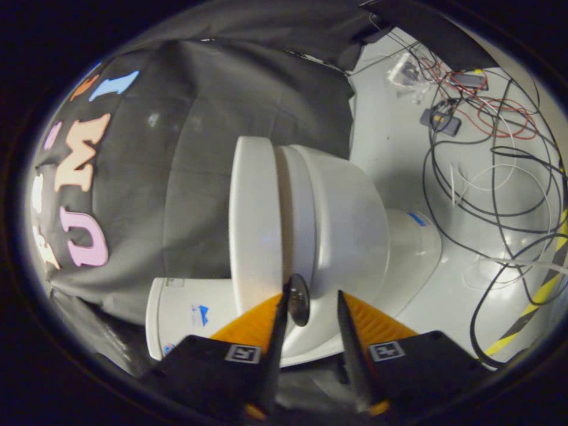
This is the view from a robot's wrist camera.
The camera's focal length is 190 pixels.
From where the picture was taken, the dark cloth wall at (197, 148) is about 0.619 metres away.
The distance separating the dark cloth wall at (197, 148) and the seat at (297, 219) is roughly 0.627 metres.
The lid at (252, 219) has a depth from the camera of 0.147 metres.
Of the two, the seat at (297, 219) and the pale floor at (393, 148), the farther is the pale floor.
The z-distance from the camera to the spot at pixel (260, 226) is 0.145 metres.
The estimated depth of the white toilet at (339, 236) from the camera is 0.159 metres.
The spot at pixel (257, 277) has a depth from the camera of 0.141 metres.
